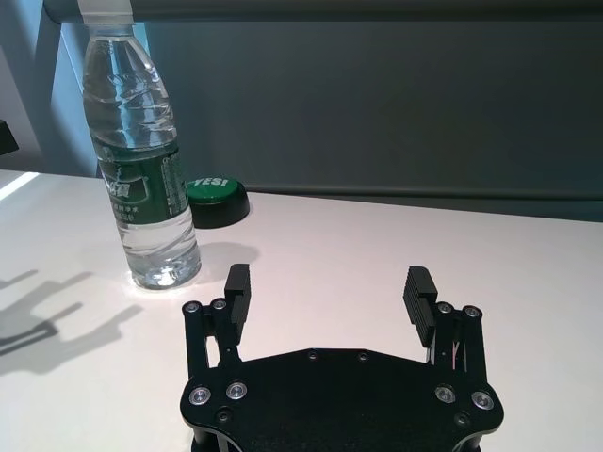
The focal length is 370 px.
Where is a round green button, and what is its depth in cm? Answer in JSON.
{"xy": [214, 195], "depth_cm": 41.3}
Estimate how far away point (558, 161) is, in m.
0.91
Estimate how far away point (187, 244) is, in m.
0.32
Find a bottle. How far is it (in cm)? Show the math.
Pixel: (141, 169)
Edges: (95, 151), (175, 130)
Size in pixels = √((175 - 95)² + (151 - 130)²) = 83 px
Physical size ≈ 5.7 cm
Distance from the camera = focal length · physical size / size in pixels = 370 · 5.7 / 83 = 25.4 cm
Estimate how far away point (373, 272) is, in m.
0.35
